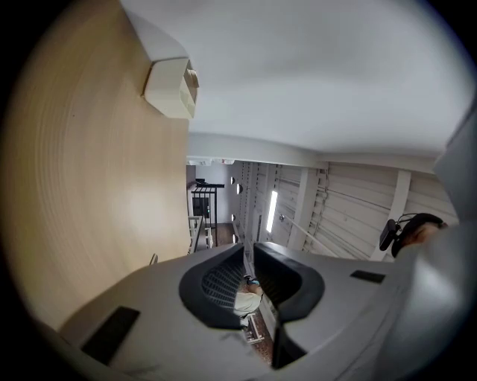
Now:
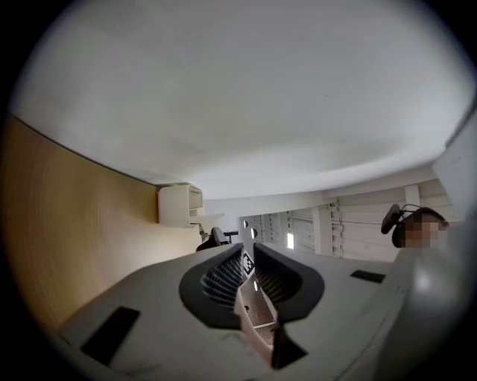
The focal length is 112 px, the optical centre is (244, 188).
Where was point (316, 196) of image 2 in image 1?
[309, 157]
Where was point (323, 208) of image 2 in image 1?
[312, 173]
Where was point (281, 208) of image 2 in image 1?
[271, 160]
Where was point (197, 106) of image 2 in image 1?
out of view
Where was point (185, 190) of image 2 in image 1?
[186, 59]
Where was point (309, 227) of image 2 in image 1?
[294, 190]
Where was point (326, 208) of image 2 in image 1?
[316, 174]
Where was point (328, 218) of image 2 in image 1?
[315, 184]
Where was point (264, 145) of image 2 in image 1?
out of view
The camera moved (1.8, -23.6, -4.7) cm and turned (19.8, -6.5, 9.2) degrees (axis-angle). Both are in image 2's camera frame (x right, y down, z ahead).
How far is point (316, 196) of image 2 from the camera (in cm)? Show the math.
In image 1: (309, 157)
Lens distortion: too large to triangulate
Depth by eye ≈ 151.2 cm
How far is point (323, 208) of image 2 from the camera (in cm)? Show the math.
In image 1: (312, 173)
Lens distortion: too large to triangulate
Depth by eye ≈ 174.4 cm
